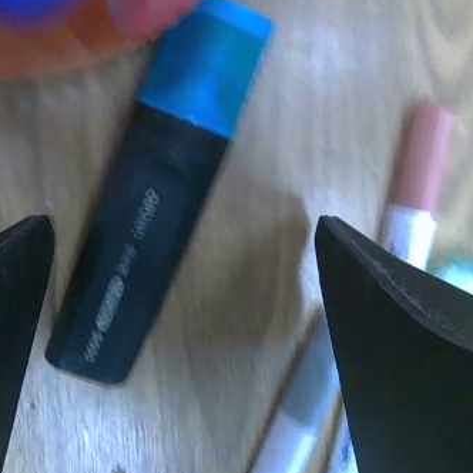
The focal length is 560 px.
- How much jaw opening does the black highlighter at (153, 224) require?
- about 2.7 cm
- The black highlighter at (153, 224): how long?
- about 10.6 cm
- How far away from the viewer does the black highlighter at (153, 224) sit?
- about 14.5 cm
